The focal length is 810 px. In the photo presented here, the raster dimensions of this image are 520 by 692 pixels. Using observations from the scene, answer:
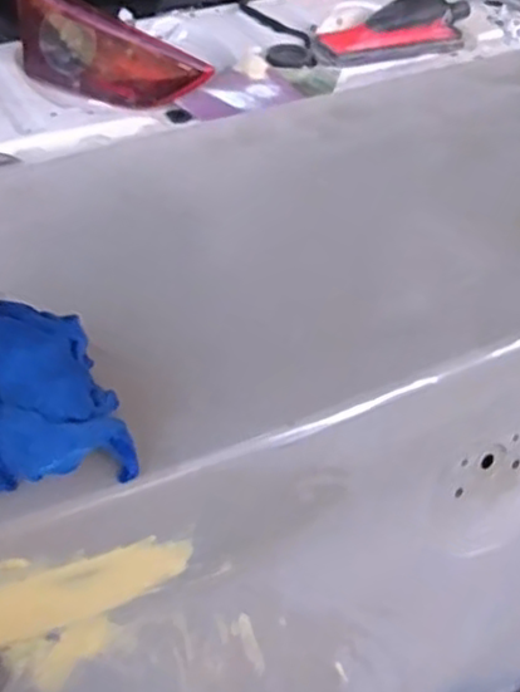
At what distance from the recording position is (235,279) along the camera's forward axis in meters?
0.571

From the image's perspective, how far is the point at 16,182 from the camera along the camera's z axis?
2.274 ft

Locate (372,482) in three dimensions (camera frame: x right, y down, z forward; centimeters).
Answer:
(7.2, 8.7, 53.5)

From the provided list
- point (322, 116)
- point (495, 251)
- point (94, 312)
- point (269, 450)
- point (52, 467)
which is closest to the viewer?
point (52, 467)

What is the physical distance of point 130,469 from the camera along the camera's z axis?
436 mm

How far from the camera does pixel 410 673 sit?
63.2 centimetres

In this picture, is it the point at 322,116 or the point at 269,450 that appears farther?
the point at 322,116

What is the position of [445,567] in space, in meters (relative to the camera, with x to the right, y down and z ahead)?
(0.136, 0.161, 0.619)

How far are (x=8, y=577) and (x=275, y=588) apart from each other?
0.186 meters

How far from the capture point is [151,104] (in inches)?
35.63

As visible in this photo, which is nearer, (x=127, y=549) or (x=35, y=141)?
(x=127, y=549)

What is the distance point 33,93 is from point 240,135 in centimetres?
31.8

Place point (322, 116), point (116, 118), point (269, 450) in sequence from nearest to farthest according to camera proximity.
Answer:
point (269, 450) < point (322, 116) < point (116, 118)

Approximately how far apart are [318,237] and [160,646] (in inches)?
11.95

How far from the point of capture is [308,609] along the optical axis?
571 mm

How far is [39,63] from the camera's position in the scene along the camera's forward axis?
965mm

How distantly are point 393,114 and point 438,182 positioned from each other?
14.0 centimetres

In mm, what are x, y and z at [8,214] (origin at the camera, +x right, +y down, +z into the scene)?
(-209, -110, 654)

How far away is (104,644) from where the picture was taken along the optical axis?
51.6cm

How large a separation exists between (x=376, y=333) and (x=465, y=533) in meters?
0.191

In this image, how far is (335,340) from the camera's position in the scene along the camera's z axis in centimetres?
52.1

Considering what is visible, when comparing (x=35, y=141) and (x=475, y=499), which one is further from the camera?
(x=35, y=141)

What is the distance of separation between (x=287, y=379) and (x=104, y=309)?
14.1 centimetres
